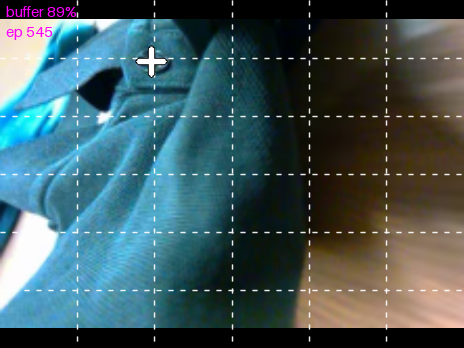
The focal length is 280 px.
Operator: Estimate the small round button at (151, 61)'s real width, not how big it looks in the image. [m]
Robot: 0.012
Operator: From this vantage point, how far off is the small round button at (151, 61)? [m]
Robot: 0.096
